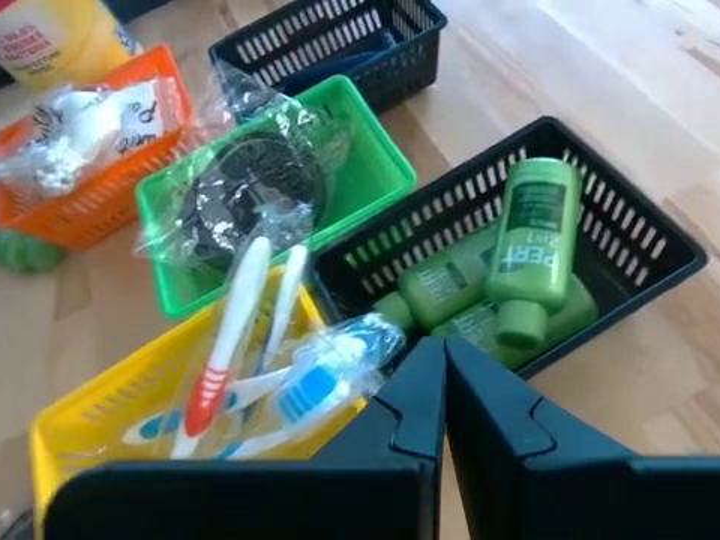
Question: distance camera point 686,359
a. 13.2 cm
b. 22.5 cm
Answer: b

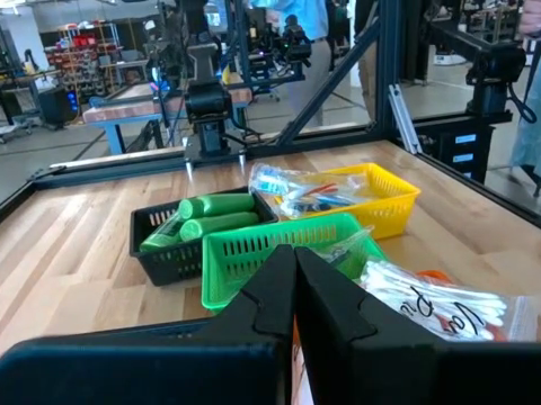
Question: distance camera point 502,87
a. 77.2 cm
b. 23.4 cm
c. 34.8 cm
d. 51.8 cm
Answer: a

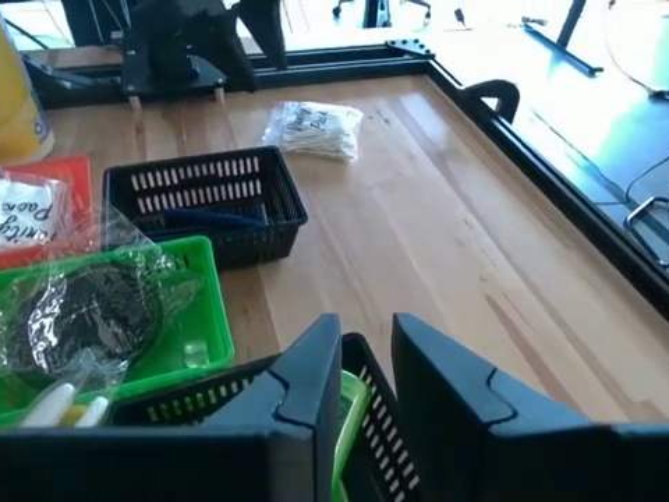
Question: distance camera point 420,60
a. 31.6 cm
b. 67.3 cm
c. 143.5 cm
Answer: b

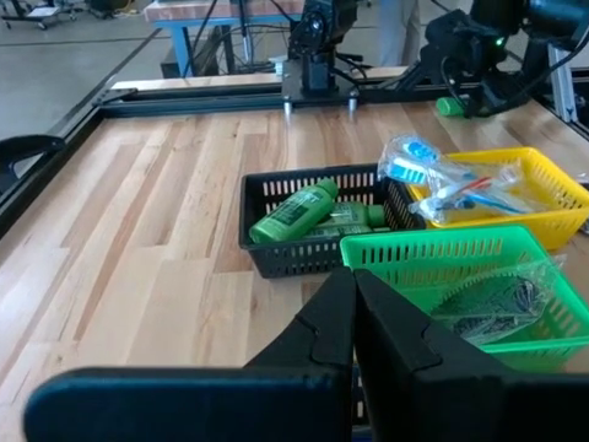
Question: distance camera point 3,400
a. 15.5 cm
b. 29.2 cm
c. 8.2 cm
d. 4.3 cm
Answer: b

